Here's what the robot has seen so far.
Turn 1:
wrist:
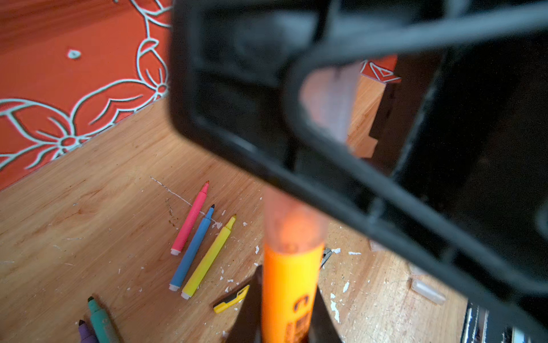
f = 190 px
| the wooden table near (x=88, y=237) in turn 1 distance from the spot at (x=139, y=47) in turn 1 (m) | 0.393 |
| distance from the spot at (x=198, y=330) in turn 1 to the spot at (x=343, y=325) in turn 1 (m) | 0.188 |
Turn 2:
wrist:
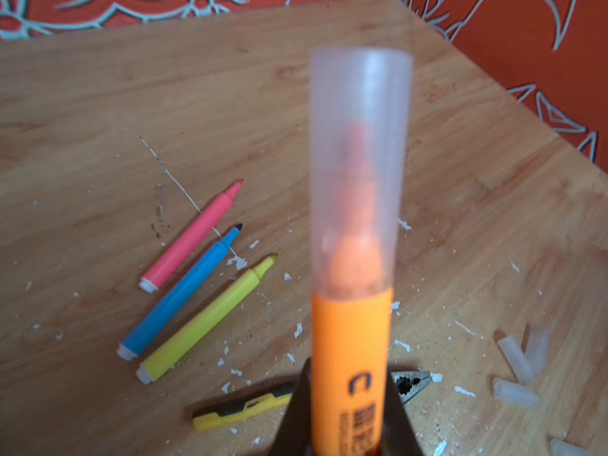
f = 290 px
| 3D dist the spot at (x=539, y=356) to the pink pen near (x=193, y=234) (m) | 0.336 |
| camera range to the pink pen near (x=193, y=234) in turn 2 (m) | 0.267 |
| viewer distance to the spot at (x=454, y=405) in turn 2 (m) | 0.235 |
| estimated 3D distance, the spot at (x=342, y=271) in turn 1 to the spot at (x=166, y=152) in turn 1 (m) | 0.397 |
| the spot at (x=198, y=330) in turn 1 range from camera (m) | 0.249 |
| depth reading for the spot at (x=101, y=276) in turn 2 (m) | 0.255 |
